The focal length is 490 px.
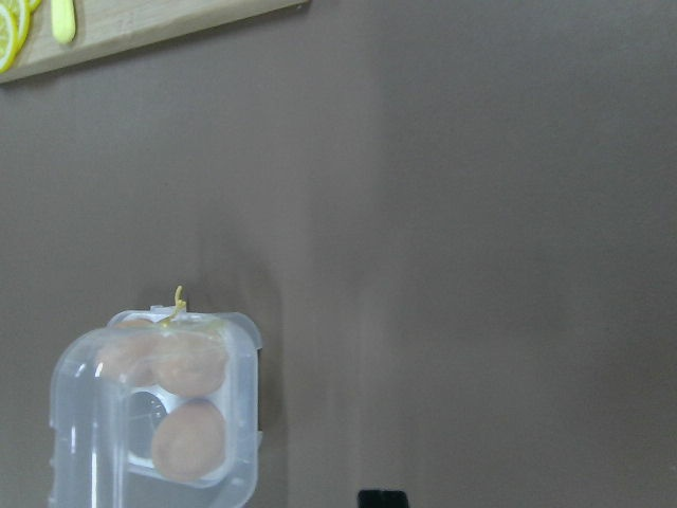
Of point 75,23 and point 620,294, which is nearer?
point 620,294

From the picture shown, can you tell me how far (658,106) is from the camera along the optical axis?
0.222 meters

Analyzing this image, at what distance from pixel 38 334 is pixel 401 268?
0.316 metres

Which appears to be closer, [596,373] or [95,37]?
[596,373]

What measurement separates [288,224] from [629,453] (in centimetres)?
21.3

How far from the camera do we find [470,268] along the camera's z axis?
255 millimetres

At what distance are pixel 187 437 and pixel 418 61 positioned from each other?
0.796ft

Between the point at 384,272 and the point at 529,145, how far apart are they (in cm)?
10.0

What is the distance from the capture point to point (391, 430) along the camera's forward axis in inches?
10.63

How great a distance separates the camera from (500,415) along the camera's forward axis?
0.808ft

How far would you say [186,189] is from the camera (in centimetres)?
33.9

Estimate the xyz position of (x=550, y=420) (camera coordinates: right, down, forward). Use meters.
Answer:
(0.102, 0.081, 0.237)

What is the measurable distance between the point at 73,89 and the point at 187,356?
0.260m

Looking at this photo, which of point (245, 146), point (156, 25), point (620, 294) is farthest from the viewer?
point (156, 25)

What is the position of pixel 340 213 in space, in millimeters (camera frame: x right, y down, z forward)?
(0, -23, 288)

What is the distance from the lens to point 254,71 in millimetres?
318

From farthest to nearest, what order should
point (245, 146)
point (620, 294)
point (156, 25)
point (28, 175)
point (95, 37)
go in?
1. point (28, 175)
2. point (95, 37)
3. point (156, 25)
4. point (245, 146)
5. point (620, 294)

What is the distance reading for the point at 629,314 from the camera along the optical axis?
8.81 inches

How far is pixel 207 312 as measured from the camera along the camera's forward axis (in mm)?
327

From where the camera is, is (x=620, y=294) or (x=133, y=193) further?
(x=133, y=193)

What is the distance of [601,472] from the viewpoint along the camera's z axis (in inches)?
8.92

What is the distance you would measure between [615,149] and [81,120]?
0.374 metres

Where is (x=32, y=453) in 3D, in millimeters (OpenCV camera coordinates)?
(-253, 165, 400)
